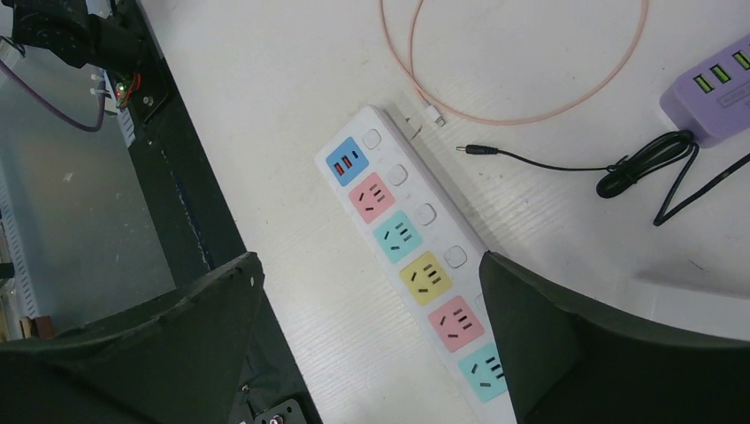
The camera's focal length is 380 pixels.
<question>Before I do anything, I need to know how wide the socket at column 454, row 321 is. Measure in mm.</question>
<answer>Around 32 millimetres across.</answer>
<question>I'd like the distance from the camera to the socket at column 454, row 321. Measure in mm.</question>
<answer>It's roughly 294 millimetres from the lens.</answer>
